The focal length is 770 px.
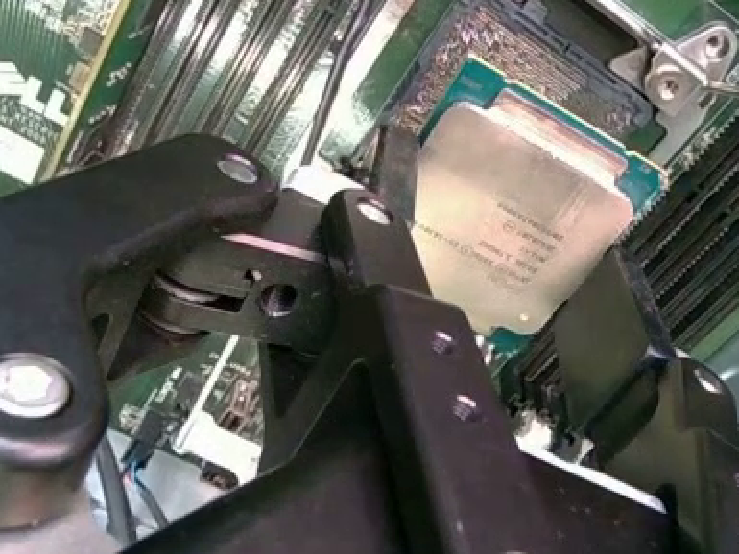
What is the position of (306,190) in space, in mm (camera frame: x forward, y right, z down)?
(121, -10, -13)

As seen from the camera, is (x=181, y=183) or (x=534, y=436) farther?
(x=534, y=436)

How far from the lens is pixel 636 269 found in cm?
14.3

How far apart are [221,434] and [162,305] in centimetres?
8.2

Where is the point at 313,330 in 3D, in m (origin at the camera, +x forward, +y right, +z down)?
(0.110, -0.008, 0.008)

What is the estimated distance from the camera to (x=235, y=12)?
16.6 cm

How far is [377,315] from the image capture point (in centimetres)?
8.7

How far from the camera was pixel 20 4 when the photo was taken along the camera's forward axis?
17.3 cm

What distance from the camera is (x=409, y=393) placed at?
0.08m

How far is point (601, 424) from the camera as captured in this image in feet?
0.42

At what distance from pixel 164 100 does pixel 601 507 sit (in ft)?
0.45

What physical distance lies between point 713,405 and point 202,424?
0.11 meters

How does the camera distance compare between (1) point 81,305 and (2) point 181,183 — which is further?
(2) point 181,183

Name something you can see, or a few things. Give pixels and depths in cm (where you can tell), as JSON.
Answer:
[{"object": "open socket", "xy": [473, 52]}, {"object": "cpu", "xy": [546, 188], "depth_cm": 14.1}]

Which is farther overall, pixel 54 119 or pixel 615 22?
pixel 54 119

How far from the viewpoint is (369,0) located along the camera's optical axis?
164 millimetres

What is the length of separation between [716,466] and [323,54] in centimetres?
12.1

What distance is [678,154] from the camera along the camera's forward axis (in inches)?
6.97
